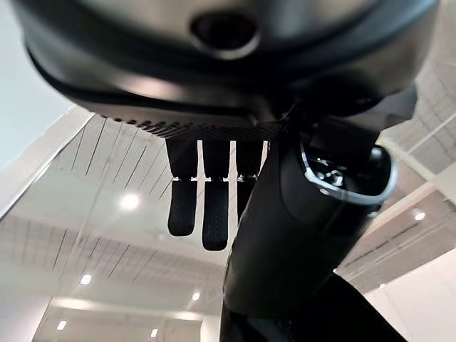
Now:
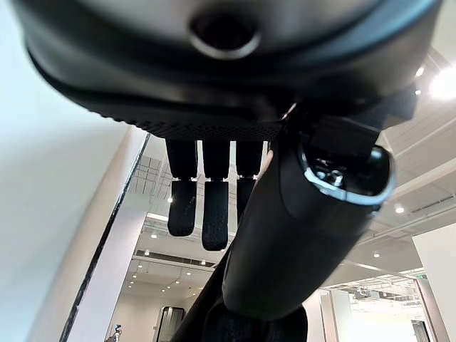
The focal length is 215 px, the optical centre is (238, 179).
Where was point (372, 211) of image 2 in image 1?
on the gripper
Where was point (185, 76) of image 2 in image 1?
on the gripper
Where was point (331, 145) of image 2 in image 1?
on the gripper
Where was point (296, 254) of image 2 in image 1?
on the gripper
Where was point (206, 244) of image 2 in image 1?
on the gripper
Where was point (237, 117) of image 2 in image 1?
on the gripper
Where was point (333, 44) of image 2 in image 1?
on the gripper
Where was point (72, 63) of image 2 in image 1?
on the gripper
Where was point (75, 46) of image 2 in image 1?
on the gripper
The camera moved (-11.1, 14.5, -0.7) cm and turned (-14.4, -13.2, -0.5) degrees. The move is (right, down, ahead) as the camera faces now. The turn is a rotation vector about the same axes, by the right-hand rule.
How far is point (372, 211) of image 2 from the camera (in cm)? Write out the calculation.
Same point in image 1: it moves with the camera, so can't triangulate
Depth ≈ 5.7 cm
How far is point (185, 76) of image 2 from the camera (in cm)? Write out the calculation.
Same point in image 1: it moves with the camera, so can't triangulate
Depth ≈ 5.2 cm
